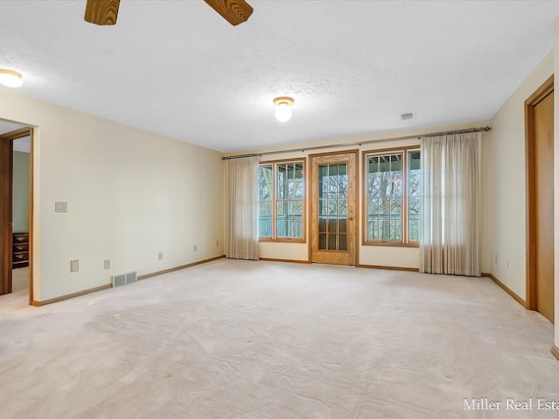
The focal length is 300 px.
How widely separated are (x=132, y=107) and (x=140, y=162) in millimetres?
1195

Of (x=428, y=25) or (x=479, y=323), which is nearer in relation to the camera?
(x=428, y=25)

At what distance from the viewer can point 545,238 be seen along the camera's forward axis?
10.3ft

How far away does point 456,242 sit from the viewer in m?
5.11

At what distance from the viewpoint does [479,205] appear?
5000 mm

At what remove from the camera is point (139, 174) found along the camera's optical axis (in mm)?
4998

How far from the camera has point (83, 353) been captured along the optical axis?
2351mm

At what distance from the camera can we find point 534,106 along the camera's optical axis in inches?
131

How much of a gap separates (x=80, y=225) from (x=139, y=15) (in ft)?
9.94

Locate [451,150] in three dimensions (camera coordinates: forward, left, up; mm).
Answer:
(5163, -2872, 986)

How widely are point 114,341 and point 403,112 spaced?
4503mm

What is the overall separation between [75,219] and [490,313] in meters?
5.13

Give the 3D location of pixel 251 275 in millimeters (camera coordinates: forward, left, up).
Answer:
(5259, 497, -1141)

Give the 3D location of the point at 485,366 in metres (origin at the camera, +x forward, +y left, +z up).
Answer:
(2.19, -1.46, -1.11)

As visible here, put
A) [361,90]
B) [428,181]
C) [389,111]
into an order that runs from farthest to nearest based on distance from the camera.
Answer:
[428,181] → [389,111] → [361,90]

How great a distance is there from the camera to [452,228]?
16.9ft

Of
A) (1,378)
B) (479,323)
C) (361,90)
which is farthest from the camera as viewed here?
(361,90)

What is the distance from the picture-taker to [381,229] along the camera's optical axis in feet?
19.1

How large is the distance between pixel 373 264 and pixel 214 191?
373 centimetres

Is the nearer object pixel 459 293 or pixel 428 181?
pixel 459 293

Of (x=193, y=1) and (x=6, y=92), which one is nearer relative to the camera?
(x=193, y=1)

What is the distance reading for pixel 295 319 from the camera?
3124mm

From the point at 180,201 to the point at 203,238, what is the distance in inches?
41.7
